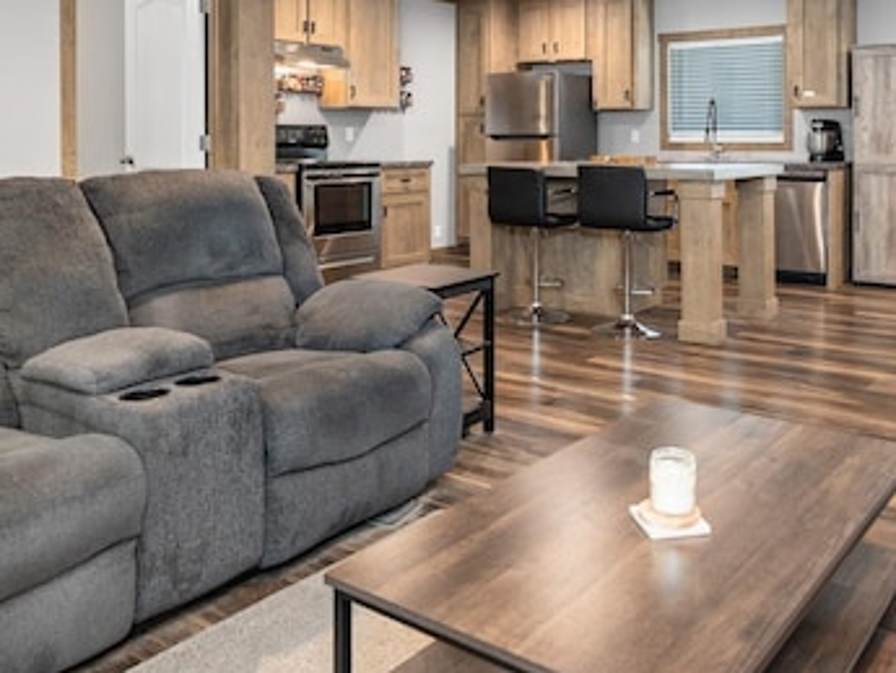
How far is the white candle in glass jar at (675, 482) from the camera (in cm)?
166.6
